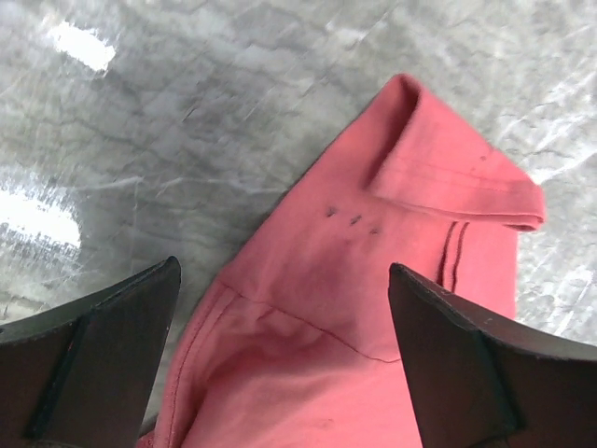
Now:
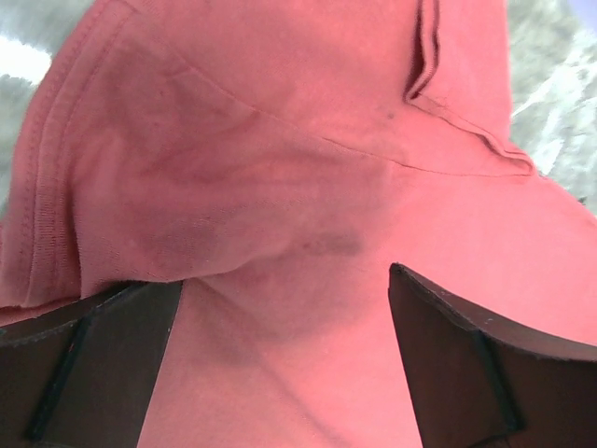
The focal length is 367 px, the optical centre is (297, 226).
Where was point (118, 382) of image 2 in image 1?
on the gripper
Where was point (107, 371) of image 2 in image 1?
on the gripper
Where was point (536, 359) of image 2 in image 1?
on the gripper
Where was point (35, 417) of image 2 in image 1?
on the gripper
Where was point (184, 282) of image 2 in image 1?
moved
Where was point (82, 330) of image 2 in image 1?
on the gripper
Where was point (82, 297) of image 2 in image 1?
moved
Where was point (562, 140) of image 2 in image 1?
out of view
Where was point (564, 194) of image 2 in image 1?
out of view
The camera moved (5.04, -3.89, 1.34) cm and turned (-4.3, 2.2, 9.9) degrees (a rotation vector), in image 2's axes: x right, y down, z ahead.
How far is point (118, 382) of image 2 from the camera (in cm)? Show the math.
Match in image 1: it moves with the camera, so can't triangulate
Depth by eye ≈ 9.9 cm
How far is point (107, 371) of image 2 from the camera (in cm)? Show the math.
Match in image 1: it moves with the camera, so can't triangulate
Depth by eye ≈ 9.4 cm
